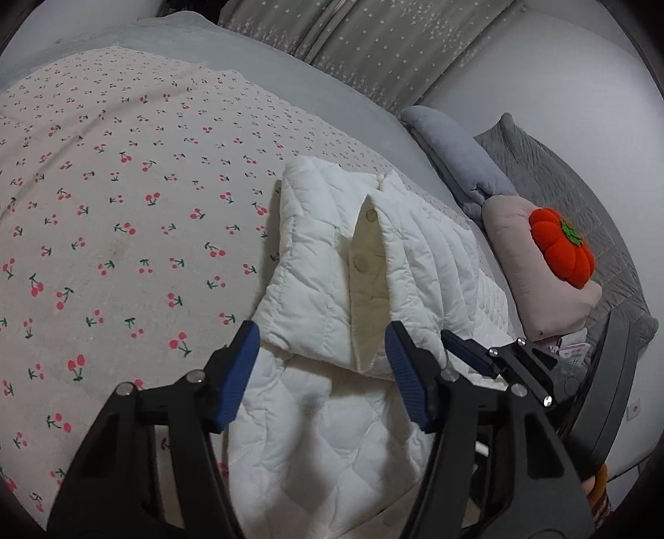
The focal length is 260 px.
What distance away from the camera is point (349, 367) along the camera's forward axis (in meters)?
0.161

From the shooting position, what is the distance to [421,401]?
2.80 inches

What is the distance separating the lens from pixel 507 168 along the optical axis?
47.02 inches

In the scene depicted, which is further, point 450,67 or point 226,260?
point 450,67

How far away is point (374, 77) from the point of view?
1761 millimetres

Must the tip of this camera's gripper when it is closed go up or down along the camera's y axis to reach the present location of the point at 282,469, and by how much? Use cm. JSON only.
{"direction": "down", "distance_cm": 8.5}

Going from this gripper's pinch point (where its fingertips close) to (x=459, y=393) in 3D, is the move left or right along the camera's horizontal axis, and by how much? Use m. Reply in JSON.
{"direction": "right", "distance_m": 0.044}

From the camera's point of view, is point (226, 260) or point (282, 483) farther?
point (226, 260)

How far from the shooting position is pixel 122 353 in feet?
0.375

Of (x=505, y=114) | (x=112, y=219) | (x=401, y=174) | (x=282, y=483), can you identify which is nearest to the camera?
(x=282, y=483)

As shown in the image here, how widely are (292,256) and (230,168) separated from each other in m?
0.154

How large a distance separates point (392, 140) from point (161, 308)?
896 mm

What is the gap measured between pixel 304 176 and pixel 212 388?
0.195m

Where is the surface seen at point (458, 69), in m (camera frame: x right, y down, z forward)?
(1.287, -1.853, 1.597)

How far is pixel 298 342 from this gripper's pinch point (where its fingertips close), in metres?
0.028

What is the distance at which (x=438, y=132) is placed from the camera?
1.009 m

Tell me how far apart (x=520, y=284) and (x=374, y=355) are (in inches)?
31.70

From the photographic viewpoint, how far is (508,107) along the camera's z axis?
121.8 centimetres

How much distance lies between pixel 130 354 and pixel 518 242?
0.999 metres

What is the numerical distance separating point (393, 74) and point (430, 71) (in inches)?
14.48

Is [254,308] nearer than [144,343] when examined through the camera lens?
No

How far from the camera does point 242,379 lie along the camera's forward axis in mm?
90

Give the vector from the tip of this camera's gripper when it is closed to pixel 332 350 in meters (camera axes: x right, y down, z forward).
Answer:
(0.007, 0.019, 0.026)

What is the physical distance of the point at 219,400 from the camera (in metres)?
0.069

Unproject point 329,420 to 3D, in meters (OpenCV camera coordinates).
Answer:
(0.005, 0.104, 0.150)

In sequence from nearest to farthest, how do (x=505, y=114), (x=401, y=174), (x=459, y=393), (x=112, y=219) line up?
(x=459, y=393), (x=112, y=219), (x=401, y=174), (x=505, y=114)

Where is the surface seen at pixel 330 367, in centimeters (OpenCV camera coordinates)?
(0.6, 7.1, 17.0)
